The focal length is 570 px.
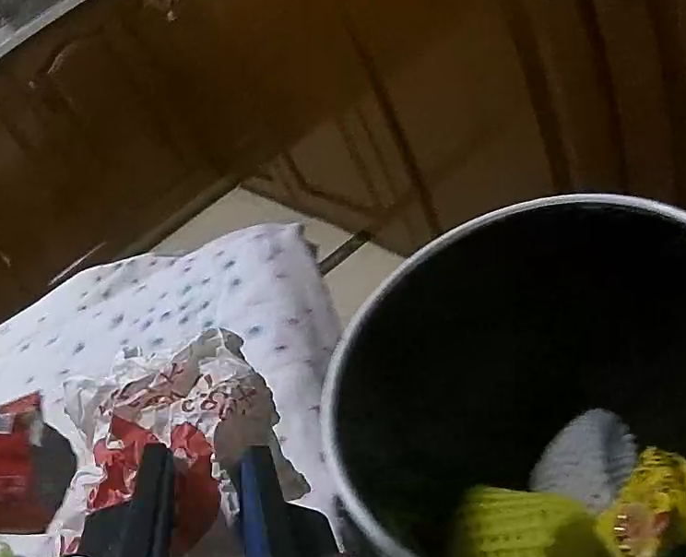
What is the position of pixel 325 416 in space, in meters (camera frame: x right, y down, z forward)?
(-0.006, 0.056, 0.227)

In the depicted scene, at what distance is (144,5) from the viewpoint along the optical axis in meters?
1.236

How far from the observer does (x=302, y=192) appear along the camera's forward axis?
52.61 inches

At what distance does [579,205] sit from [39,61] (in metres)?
1.516

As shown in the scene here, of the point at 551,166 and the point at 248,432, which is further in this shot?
the point at 551,166

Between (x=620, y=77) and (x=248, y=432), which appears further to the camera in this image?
(x=620, y=77)

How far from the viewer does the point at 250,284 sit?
378 millimetres

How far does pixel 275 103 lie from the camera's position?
110.9 cm

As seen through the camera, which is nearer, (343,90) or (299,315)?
(299,315)

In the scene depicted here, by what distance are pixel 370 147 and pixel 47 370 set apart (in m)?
0.670

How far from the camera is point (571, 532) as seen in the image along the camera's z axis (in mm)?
247

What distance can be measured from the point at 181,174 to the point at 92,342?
134.0 centimetres

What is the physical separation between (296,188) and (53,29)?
82.1 cm

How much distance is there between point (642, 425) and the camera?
0.305 meters

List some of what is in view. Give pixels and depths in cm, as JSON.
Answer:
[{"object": "crumpled white-and-red wrapper", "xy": [179, 396], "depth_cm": 13.0}, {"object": "bin", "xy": [381, 539], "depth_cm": 17.5}]

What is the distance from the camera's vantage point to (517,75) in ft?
1.853

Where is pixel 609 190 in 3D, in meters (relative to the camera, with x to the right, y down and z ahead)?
(0.292, -0.095, 0.563)

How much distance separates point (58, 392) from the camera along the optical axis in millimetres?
373
